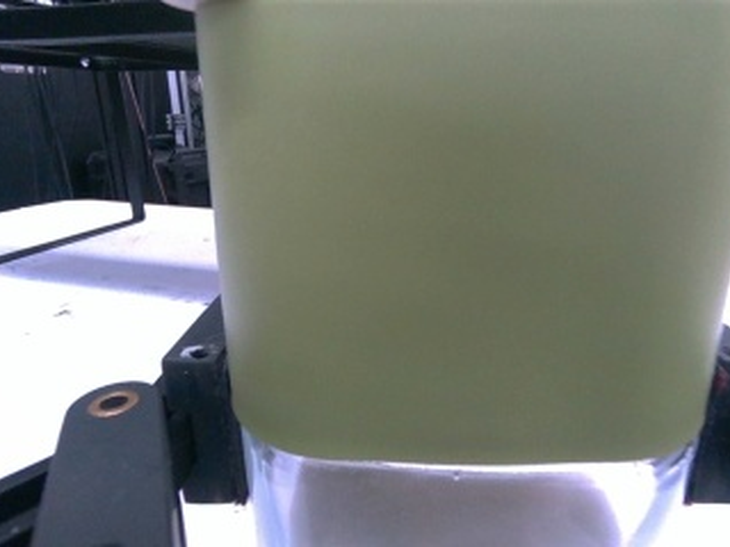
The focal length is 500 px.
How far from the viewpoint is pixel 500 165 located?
0.156 feet

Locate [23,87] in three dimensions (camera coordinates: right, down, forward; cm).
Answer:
(-116.1, -63.5, 175.0)

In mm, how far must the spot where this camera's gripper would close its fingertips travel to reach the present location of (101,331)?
210

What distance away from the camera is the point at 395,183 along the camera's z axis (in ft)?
0.16

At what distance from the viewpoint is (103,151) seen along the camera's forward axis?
1.94 m

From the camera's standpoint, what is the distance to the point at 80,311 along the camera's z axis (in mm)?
284

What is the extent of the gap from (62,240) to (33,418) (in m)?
0.27

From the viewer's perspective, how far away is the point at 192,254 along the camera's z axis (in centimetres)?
38.3

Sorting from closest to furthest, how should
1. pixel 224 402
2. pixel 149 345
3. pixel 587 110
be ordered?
pixel 587 110 < pixel 224 402 < pixel 149 345

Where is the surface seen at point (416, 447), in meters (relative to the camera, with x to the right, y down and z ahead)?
(0.006, 0.021, 0.058)

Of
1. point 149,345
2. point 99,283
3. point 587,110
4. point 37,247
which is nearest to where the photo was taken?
point 587,110

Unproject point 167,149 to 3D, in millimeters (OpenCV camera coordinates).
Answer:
(-801, -507, 2065)

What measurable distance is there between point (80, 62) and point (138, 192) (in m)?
0.13

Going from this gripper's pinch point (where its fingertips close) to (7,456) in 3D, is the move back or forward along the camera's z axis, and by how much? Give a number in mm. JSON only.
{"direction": "forward", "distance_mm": 59}

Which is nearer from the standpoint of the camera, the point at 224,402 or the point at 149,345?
the point at 224,402

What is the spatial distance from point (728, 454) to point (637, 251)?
0.05 m

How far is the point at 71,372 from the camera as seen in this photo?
220 mm

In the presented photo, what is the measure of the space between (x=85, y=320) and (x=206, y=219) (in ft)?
0.76

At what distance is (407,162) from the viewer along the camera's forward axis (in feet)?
0.16

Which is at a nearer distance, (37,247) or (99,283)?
(99,283)

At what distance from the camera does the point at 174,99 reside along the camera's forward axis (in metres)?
2.35

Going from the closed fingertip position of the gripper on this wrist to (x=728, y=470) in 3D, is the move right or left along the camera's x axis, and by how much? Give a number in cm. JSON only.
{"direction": "right", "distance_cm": 4.1}

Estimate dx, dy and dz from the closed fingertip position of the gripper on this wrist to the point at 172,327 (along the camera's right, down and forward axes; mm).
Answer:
(-115, 21, 150)

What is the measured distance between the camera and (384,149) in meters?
0.05

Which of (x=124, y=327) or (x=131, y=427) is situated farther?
(x=124, y=327)

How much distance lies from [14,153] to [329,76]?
211.9cm

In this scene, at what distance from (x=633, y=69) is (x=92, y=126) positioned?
7.176 ft
